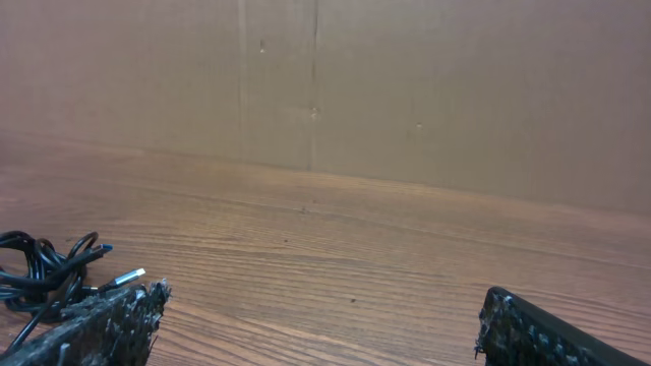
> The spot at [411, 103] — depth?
Around 568 mm.
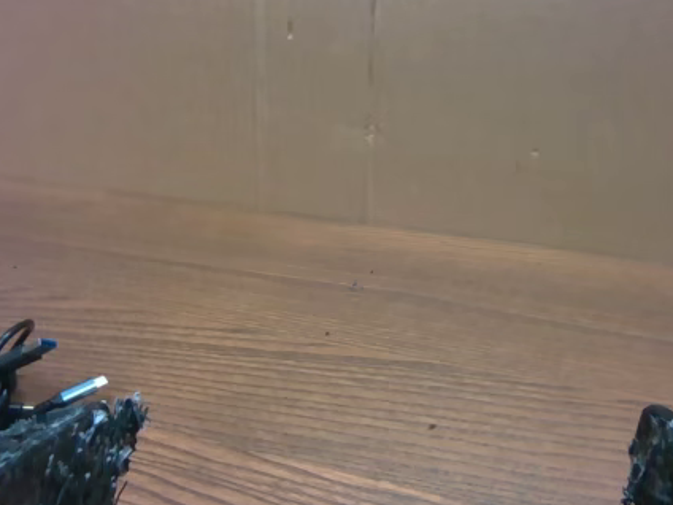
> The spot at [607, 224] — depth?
Around 558 mm.
